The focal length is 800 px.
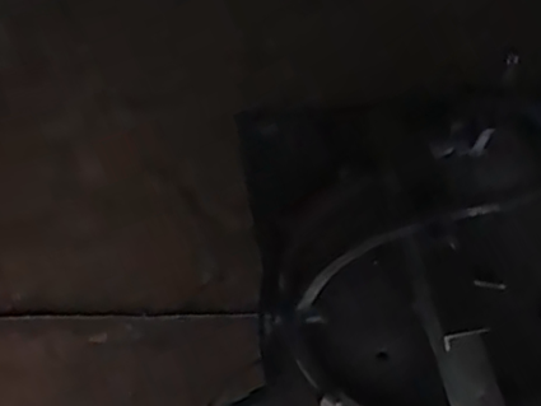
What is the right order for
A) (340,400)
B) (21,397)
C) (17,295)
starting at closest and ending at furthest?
1. (340,400)
2. (21,397)
3. (17,295)

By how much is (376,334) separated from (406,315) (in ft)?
0.083

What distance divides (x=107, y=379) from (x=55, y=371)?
0.304 ft

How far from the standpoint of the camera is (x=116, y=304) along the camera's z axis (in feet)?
5.122

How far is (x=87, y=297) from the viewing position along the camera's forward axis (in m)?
1.563

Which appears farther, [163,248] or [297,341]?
[163,248]

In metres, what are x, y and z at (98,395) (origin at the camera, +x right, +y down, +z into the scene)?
(-0.298, 0.335, 1.416)

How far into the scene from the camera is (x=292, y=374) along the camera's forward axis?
543mm

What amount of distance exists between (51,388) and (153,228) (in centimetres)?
35.5

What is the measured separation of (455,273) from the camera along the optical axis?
550 millimetres

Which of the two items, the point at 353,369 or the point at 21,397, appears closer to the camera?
the point at 353,369

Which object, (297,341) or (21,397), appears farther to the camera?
(21,397)

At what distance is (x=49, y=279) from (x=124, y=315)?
158 mm

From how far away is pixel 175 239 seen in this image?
158.2cm

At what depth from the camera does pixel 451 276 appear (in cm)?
55.0

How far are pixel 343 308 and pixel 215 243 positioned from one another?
1053 millimetres

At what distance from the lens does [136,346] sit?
1449 millimetres

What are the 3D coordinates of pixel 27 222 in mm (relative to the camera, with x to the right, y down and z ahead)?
(-462, 37, 1572)

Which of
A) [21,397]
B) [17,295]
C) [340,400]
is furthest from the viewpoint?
[17,295]

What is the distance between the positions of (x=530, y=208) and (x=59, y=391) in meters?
1.078

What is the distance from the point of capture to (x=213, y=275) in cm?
157.3

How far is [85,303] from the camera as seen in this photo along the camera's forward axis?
156.0 cm

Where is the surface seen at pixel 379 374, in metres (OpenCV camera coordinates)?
(0.075, 0.118, 0.542)
